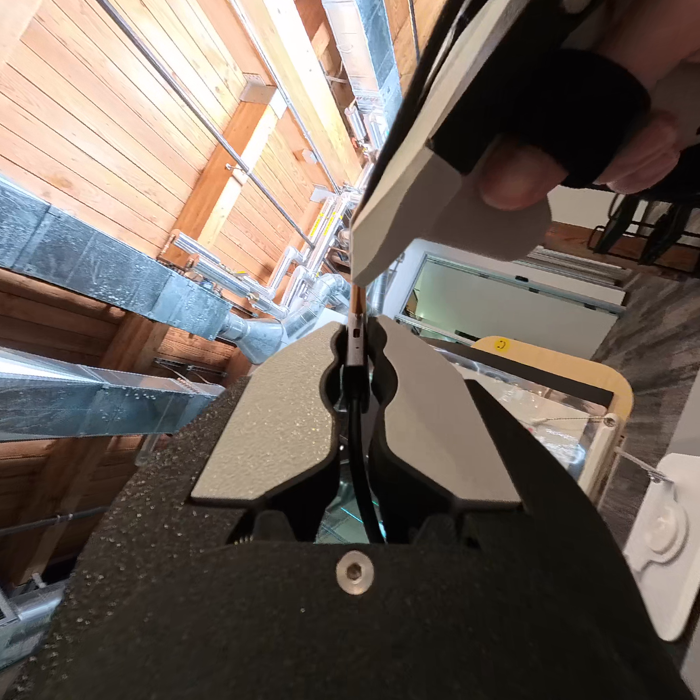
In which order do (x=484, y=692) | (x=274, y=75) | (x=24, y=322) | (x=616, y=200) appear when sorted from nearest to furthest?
1. (x=484, y=692)
2. (x=24, y=322)
3. (x=616, y=200)
4. (x=274, y=75)

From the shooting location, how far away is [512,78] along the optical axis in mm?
72

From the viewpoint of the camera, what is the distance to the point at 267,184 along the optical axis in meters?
3.063

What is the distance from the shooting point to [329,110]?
2577 millimetres

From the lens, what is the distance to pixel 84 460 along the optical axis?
90.09 inches

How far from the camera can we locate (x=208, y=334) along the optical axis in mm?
2364

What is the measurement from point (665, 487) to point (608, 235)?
2.200m

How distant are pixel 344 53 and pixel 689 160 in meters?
3.140

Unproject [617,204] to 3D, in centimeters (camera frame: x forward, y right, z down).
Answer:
(210.0, 178.9, -98.1)

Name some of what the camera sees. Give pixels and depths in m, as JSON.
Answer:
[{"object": "white plate", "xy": [677, 544], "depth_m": 0.404}, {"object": "hub", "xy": [356, 344], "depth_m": 0.117}, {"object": "black strap", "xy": [560, 124], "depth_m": 0.081}]

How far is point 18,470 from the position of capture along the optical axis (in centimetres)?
226.1

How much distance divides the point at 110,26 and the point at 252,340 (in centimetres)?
201.9

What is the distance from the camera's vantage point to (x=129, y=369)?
234.4cm

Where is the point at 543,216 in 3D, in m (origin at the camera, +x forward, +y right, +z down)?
(0.108, 0.066, -0.046)

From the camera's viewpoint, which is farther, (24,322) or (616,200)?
(616,200)

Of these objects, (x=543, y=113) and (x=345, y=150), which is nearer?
(x=543, y=113)

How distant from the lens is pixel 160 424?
2.211 meters
